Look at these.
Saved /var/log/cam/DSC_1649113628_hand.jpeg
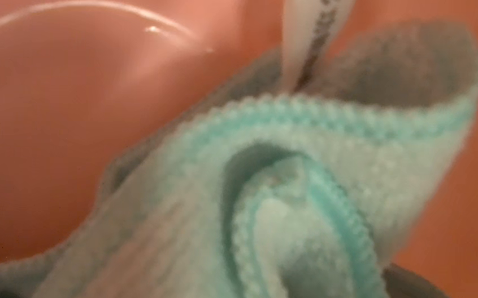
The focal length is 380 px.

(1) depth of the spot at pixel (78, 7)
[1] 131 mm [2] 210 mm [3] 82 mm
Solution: 3
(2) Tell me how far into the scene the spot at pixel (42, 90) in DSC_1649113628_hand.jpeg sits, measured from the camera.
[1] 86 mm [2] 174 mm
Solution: 1
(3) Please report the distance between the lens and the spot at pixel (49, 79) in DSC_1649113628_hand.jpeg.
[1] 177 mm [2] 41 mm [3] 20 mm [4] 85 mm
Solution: 4
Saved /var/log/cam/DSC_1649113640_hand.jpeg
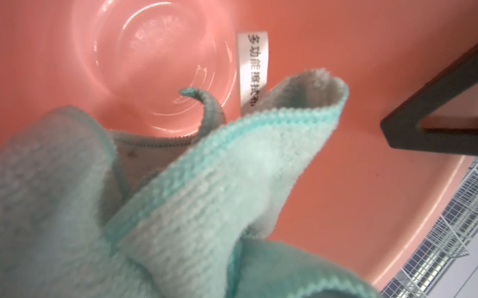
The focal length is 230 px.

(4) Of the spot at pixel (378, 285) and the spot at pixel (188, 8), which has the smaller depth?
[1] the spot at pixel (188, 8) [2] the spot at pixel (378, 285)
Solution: 2
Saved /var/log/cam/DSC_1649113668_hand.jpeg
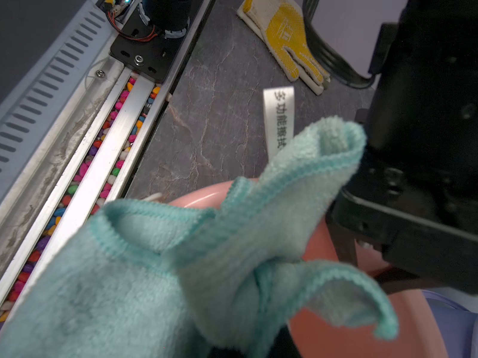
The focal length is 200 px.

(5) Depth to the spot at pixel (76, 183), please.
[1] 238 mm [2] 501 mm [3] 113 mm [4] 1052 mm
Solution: 1
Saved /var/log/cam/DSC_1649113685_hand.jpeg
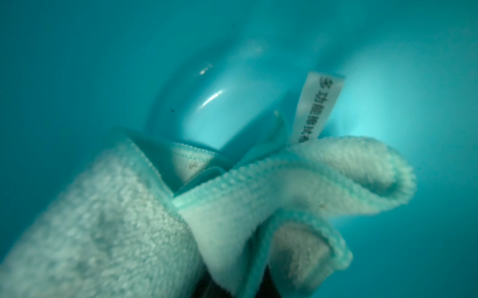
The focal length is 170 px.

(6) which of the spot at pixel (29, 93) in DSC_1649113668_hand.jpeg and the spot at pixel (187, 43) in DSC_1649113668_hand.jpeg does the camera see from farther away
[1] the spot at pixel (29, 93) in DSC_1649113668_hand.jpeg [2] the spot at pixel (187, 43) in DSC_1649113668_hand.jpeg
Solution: 2
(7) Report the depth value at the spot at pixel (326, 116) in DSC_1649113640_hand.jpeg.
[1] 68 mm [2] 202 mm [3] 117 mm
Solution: 1
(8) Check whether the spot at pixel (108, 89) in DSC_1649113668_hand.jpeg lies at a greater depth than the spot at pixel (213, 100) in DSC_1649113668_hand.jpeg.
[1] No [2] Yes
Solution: 1
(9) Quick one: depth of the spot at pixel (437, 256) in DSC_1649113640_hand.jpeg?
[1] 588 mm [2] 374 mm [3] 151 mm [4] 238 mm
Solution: 1
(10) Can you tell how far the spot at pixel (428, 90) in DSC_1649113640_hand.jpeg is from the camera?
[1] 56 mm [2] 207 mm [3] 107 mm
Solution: 3
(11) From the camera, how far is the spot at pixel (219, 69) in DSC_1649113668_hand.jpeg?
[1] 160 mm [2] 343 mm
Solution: 2
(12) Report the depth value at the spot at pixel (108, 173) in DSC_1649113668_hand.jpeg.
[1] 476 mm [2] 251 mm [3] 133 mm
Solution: 2
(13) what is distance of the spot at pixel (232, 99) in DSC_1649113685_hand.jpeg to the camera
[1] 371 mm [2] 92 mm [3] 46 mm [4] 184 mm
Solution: 2
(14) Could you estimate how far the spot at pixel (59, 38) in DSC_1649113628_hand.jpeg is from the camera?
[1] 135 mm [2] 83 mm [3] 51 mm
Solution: 2
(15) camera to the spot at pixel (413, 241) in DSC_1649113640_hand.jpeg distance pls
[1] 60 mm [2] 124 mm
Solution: 2
